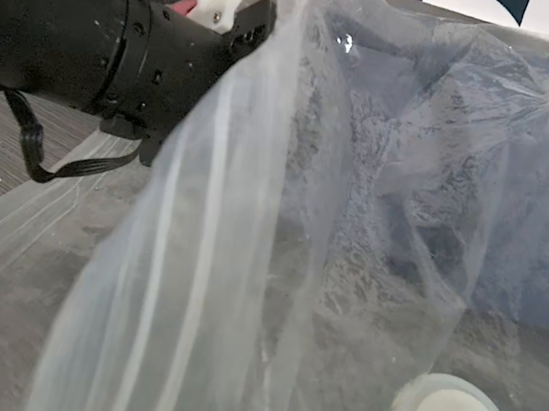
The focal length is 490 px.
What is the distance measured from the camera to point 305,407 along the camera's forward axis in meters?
0.230

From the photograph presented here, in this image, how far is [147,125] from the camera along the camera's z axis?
205 millimetres

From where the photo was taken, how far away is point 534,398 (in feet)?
0.765

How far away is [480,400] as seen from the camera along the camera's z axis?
231 millimetres

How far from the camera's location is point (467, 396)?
23.1cm
